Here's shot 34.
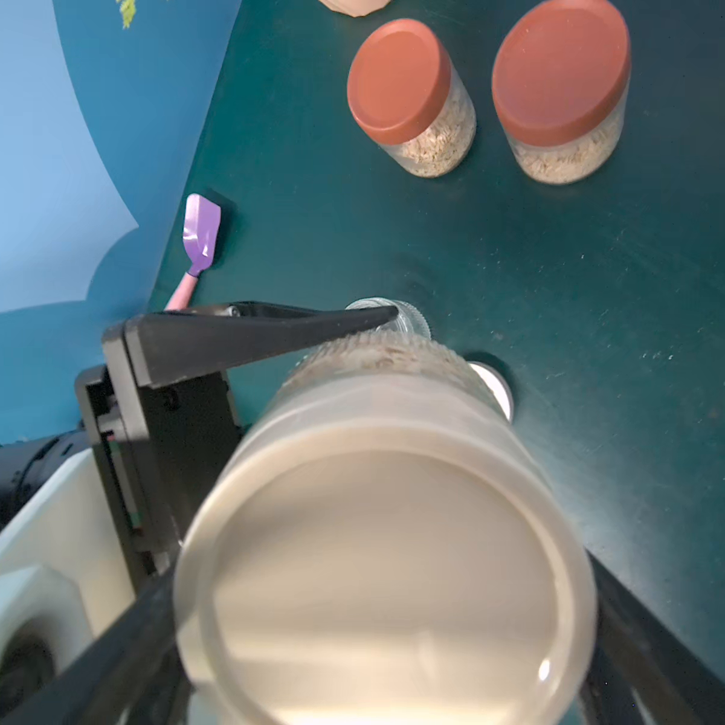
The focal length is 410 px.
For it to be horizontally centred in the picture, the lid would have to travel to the left.
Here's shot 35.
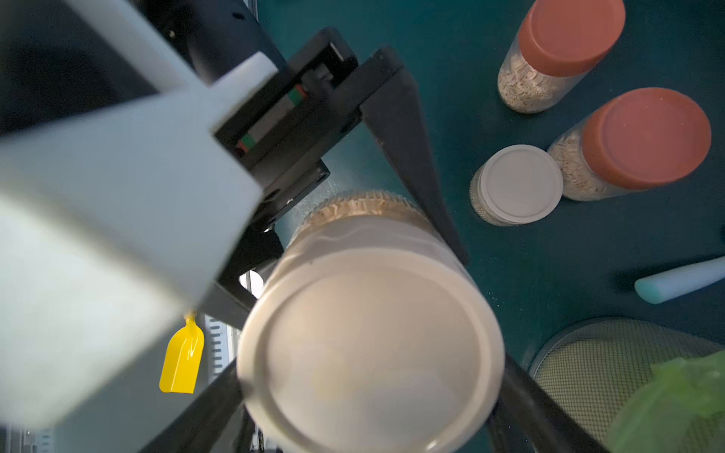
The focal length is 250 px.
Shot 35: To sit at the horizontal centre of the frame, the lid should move left.
